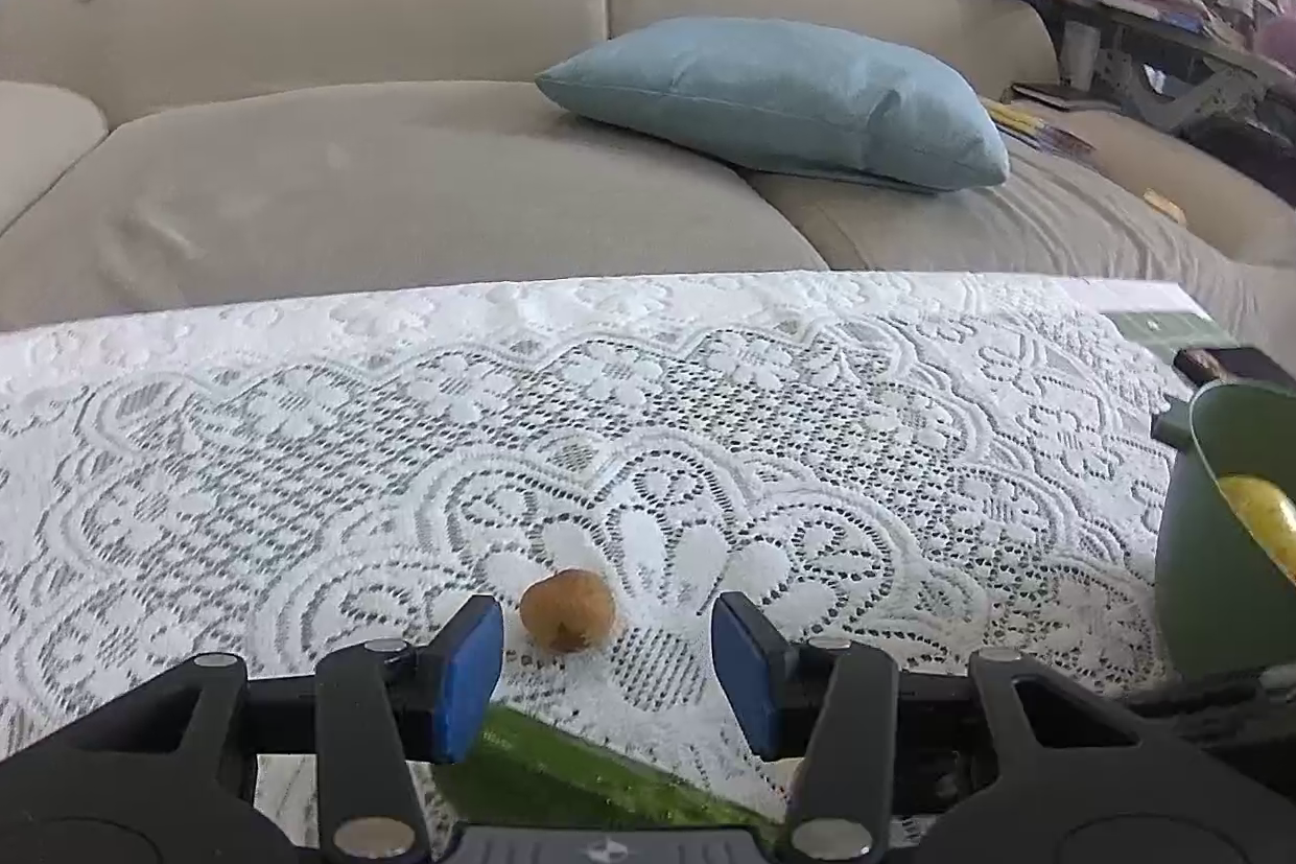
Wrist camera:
Q1. Choose which is longer in real life, the small brown fruit at (569,612) or the blue cushion at (796,98).
a) the small brown fruit b) the blue cushion
A1. b

Q2. When the small brown fruit at (569,612) is moved to the green bowl at (1230,612), does it go right or left in the photo?
a) right b) left
A2. a

Q3. which way does the blue cushion at (796,98) need to move to get to the green bowl at (1230,612)? left or right?
a) right b) left
A3. a

Q4. Keeping the small brown fruit at (569,612) where it is, which way must the yellow-green fruit at (1259,504) be moved to reach it, right or left?
a) right b) left
A4. b

Q5. The direction from the yellow-green fruit at (1259,504) to the blue cushion at (796,98) in the image: down or up?
a) up b) down
A5. a

Q6. With the green bowl at (1230,612) as the fixed target, is the blue cushion at (796,98) moved down or up in the image?
a) up b) down
A6. b

Q7. The blue cushion at (796,98) is where the yellow-green fruit at (1259,504) needs to go. Does it have to move closer to the camera or farther from the camera?
a) closer b) farther
A7. b

Q8. Which way, closer to the camera or farther from it, must the blue cushion at (796,98) be carried to arrive at the small brown fruit at (569,612)?
a) closer b) farther
A8. a

